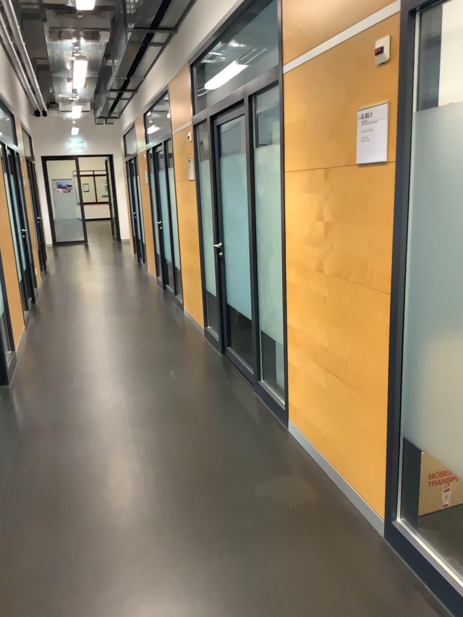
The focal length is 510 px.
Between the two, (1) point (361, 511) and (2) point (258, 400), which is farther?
(2) point (258, 400)

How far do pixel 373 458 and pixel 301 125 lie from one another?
5.25ft

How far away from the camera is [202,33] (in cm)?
429

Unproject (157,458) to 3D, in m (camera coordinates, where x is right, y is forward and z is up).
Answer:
(-0.42, 2.92, -0.89)

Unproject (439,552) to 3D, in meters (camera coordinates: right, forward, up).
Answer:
(0.89, 2.17, -1.06)

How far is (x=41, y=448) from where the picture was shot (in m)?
3.06

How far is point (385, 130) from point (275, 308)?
1644mm

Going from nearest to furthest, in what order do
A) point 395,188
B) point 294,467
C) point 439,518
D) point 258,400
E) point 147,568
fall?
point 395,188 → point 147,568 → point 439,518 → point 294,467 → point 258,400

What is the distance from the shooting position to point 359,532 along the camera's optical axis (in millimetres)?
2250

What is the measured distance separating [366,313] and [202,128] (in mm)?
3216

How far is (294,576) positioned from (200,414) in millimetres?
1548

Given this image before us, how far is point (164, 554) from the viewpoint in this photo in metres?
2.16

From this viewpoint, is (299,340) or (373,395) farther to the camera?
(299,340)

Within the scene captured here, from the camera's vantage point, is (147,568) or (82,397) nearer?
(147,568)

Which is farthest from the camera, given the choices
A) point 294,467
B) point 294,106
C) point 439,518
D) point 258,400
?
point 258,400

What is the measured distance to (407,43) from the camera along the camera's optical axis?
5.81 ft

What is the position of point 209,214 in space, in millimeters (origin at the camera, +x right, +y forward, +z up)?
(-196, 4844, 826)

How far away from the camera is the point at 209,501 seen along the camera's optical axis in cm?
251

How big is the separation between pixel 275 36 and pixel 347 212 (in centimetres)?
138

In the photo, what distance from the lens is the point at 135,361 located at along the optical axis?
450 cm

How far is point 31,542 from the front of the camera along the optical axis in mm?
2271

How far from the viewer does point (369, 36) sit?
1.96m

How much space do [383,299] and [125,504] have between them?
62.3 inches
